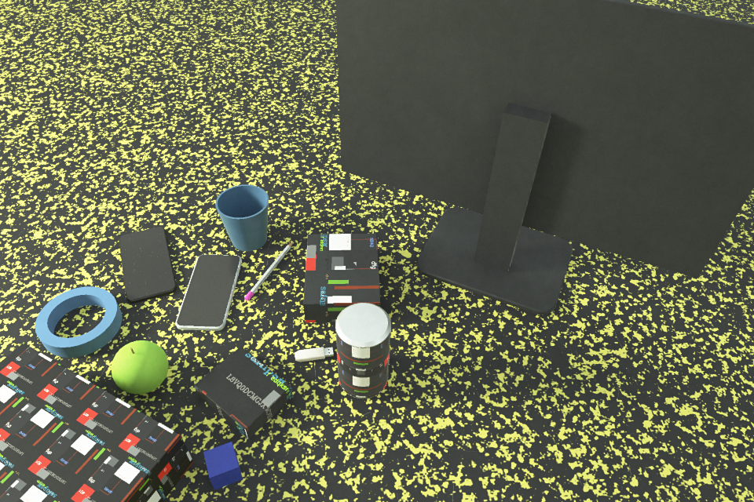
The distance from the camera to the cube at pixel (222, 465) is 655mm.
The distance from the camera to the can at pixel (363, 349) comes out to 670mm.
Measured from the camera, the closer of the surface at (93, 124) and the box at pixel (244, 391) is the box at pixel (244, 391).
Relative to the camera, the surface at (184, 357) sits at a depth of 793mm.
